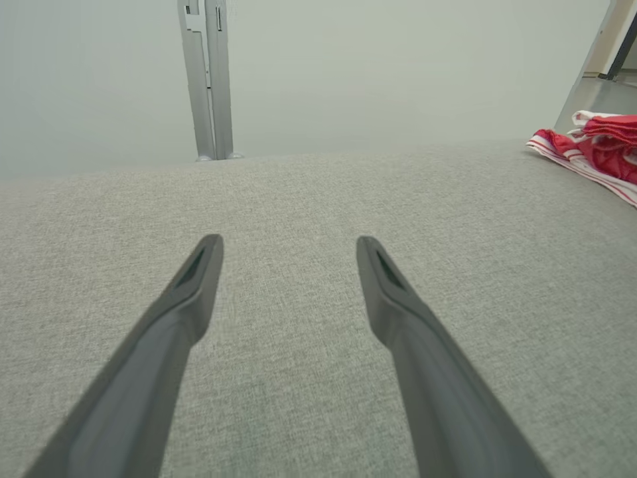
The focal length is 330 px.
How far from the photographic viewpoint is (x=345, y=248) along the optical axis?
232 millimetres

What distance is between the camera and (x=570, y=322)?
204mm

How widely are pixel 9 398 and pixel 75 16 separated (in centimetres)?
58.0

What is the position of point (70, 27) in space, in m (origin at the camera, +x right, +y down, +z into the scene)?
(-0.392, -0.337, 0.447)

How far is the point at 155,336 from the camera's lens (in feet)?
0.22

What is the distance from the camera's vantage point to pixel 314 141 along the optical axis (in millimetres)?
737

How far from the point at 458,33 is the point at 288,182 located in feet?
2.14

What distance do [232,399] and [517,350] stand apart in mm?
150

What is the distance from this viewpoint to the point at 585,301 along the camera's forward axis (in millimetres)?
220

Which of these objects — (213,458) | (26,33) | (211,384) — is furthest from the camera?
(26,33)

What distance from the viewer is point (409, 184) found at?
1.070 ft

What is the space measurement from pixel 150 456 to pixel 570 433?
181 mm

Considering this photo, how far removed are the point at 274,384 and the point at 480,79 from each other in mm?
900

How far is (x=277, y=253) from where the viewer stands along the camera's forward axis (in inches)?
8.71

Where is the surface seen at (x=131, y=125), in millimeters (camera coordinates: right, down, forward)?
(-354, -217, 567)

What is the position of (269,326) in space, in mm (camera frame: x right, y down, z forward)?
(-27, 47, 174)

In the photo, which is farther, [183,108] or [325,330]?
[183,108]

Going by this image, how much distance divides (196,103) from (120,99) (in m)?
0.14

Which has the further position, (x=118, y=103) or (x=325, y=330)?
(x=118, y=103)

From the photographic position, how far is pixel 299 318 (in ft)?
0.59

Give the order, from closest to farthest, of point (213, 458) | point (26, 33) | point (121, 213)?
1. point (213, 458)
2. point (121, 213)
3. point (26, 33)

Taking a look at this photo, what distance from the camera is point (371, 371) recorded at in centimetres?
16.3
